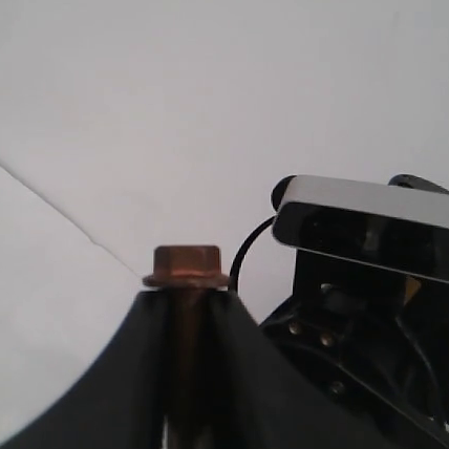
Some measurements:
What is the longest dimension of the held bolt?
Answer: Around 1.5 centimetres long.
